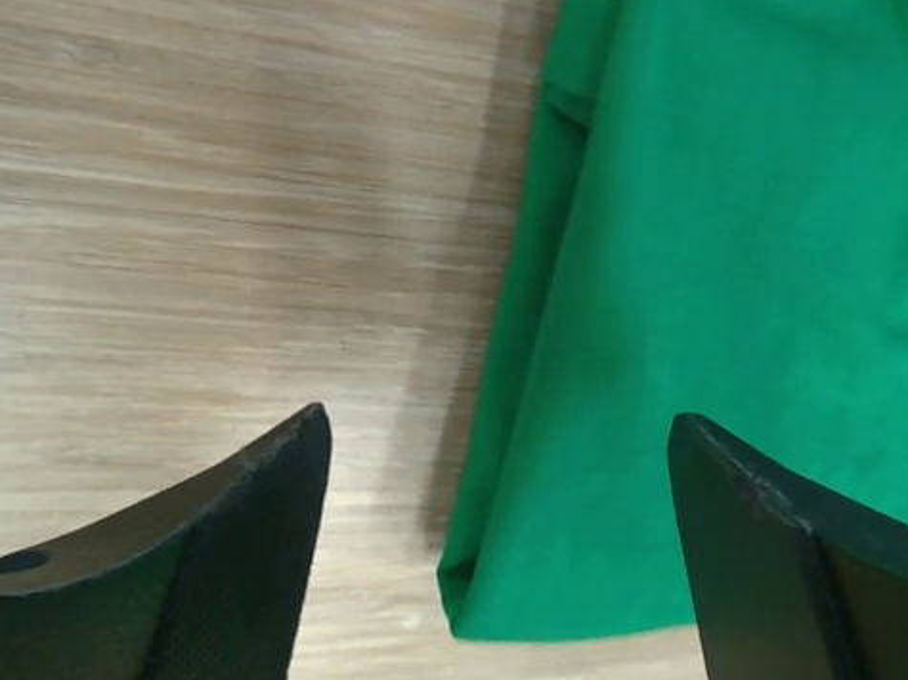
gripper advance to level with the green cloth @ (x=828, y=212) - 58 millimeters
the green cloth sideways correction - right 79 millimeters
